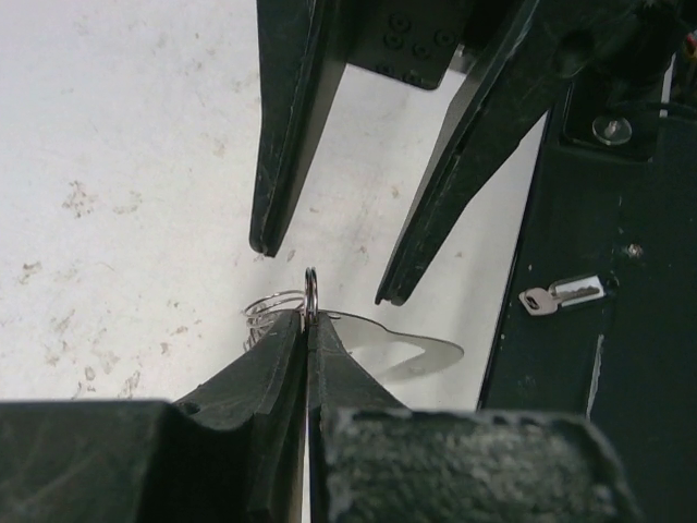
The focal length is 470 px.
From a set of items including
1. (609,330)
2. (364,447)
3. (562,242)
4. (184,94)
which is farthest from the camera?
(184,94)

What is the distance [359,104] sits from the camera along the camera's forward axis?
0.417 metres

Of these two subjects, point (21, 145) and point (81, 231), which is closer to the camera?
point (81, 231)

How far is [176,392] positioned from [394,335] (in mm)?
155

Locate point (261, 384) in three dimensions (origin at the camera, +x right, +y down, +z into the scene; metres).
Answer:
(-0.016, 0.023, 0.086)

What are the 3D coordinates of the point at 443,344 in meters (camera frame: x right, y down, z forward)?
(0.065, 0.057, 0.328)

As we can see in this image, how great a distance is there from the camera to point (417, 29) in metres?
0.147

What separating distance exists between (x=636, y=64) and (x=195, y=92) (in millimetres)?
374

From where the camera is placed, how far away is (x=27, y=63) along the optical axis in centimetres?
45.1

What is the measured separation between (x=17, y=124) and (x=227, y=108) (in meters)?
0.197

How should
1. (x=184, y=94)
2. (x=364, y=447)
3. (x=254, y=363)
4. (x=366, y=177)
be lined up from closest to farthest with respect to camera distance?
1. (x=364, y=447)
2. (x=254, y=363)
3. (x=366, y=177)
4. (x=184, y=94)

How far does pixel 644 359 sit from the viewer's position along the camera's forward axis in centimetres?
32.0

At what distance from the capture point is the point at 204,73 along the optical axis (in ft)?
1.440

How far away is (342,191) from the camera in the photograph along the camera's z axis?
1.249 feet

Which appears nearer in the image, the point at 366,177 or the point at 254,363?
the point at 254,363

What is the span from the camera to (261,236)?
138mm

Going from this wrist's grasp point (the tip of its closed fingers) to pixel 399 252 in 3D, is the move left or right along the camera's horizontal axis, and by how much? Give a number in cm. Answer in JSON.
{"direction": "right", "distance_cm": 2.8}

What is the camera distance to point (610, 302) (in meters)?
0.337

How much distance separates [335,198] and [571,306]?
189mm

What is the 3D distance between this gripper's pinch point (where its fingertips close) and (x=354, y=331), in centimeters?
18.4

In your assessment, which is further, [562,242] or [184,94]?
[184,94]

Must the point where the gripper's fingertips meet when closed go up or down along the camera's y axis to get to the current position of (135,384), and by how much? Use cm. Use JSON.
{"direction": "down", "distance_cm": 6.7}

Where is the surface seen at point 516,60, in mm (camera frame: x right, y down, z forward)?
(38, -46, 110)

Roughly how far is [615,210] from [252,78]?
1.072 feet

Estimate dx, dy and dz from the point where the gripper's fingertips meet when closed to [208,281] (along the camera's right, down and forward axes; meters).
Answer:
(-0.092, -0.004, 0.201)

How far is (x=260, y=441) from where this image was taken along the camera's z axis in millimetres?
62

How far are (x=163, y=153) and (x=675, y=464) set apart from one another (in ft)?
1.423
